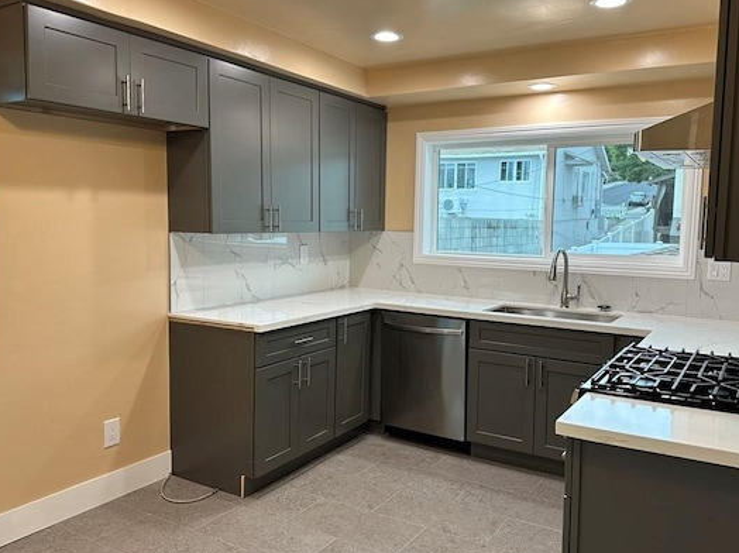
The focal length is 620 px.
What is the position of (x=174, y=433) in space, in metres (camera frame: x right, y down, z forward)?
(-1.08, 0.88, 3.49)

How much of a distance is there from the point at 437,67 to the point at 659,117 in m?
1.37

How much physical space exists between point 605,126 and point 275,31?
2.06m

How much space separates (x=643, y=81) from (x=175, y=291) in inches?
116

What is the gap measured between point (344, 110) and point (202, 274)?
146cm

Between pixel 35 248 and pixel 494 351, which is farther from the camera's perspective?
pixel 494 351

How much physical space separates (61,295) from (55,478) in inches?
33.8

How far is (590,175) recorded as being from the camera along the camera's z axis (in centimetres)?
399

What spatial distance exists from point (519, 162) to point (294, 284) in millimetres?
1775

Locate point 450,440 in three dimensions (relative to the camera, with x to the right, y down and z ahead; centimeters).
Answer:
(52, 105, 395)

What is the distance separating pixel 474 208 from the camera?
4.45 metres

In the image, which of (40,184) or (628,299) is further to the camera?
(628,299)

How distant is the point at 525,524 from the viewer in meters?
2.94

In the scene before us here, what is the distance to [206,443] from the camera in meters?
3.35

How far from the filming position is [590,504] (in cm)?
169

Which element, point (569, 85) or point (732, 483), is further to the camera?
point (569, 85)

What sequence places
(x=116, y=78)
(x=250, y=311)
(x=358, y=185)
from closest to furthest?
1. (x=116, y=78)
2. (x=250, y=311)
3. (x=358, y=185)

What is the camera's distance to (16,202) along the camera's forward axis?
8.90ft

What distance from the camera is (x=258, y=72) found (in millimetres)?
3463

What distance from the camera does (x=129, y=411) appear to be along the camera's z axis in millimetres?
3270

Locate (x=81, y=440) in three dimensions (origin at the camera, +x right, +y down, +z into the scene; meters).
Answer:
(-1.39, 0.80, 3.05)

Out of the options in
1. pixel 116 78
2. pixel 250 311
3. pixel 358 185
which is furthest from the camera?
pixel 358 185

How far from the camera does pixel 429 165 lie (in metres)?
4.51
